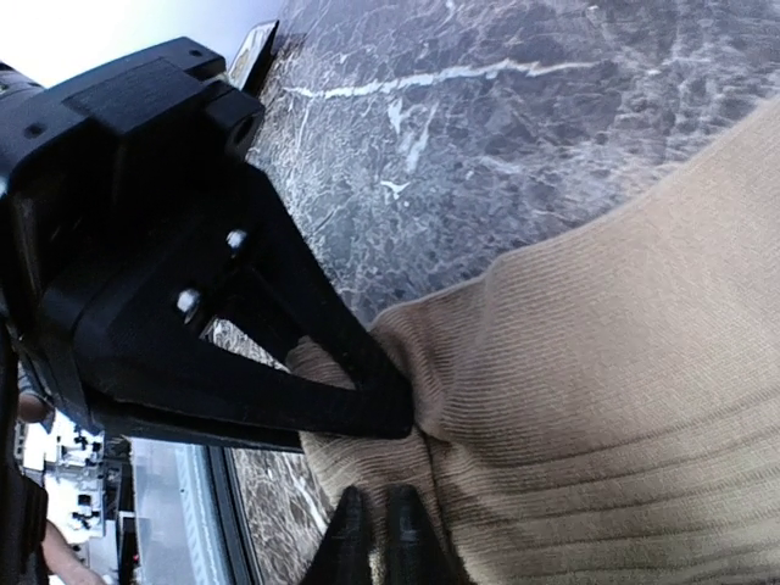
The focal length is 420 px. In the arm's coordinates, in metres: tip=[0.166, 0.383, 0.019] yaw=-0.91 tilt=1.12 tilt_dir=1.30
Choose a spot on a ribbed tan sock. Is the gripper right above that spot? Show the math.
Ribbed tan sock: at (594, 444)
Going straight down, the gripper lands at: (380, 505)
Offset right in the image ≈ 0.050 m
Offset up in the image ≈ 0.013 m
Image right, in the arm's axes = (cos(yaw), sin(yaw)) = (cos(-0.91), sin(-0.91)) = (0.614, -0.790)
Image up, in the arm's axes = (-sin(yaw), cos(yaw)) = (0.790, 0.614)
Move = offset right * image right + offset up * image up = 0.050 * (0.614, -0.790) + 0.013 * (0.790, 0.614) = (0.041, -0.032) m
Goal = tip + move = (0.166, 0.383) + (0.041, -0.032) = (0.207, 0.351) m
Length of the move = sqrt(0.041^2 + (-0.032)^2) = 0.052 m
Lined up (within 0.02 m)? 0.052 >= 0.02, so no
